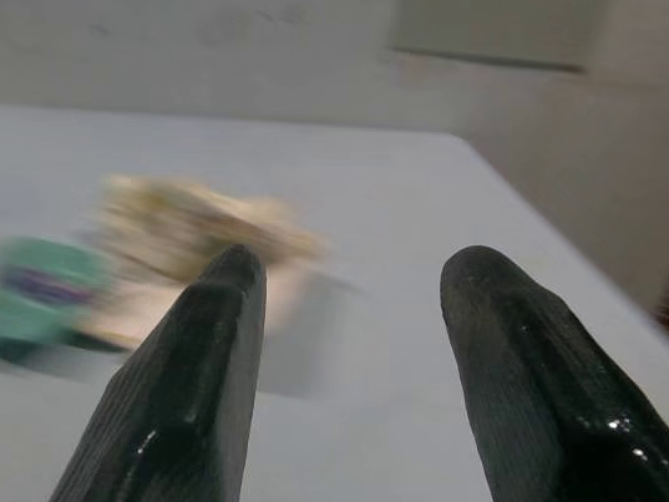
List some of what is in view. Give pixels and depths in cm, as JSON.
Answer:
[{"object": "blurred teal packet", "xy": [37, 294], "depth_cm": 27.0}]

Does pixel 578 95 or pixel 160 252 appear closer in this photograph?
pixel 160 252

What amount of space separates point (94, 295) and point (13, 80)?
0.768 metres

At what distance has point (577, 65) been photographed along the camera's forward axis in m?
0.842

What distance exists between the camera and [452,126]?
2.890ft

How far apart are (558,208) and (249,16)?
64.7 centimetres

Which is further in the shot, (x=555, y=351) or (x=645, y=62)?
(x=645, y=62)

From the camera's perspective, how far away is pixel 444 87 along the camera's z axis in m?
0.854

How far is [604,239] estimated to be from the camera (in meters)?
0.986

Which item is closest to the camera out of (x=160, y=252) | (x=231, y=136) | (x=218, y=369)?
(x=218, y=369)

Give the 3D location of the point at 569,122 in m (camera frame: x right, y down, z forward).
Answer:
(0.403, -0.221, 0.879)

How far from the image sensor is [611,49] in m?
0.835

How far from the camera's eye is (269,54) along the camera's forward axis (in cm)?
82.9

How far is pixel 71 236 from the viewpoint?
0.381m

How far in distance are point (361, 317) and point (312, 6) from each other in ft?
2.139

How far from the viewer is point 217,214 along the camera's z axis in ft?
1.004

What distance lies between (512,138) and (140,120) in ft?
2.093

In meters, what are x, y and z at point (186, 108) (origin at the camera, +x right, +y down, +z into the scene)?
(-0.258, -0.247, 0.860)
